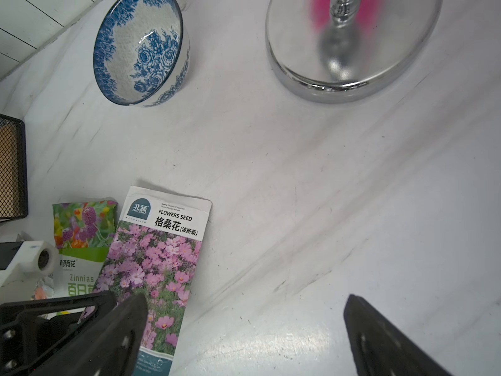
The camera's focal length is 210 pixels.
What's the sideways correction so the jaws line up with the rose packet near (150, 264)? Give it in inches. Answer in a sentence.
The horizontal offset in the image from the tool tip to the rose packet near (150, 264) is 4 in to the left.
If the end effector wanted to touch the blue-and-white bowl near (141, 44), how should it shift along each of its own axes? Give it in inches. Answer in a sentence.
Move the gripper 5 in to the left, 5 in up and 10 in forward.
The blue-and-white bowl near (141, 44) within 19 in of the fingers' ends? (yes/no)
yes
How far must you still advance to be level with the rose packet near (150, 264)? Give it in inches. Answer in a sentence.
Looking down the gripper's axis, the fingertips are behind the rose packet near (150, 264) by 4 in.
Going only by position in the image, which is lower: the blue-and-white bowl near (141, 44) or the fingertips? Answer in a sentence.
In the image, the fingertips appear lower than the blue-and-white bowl near (141, 44).
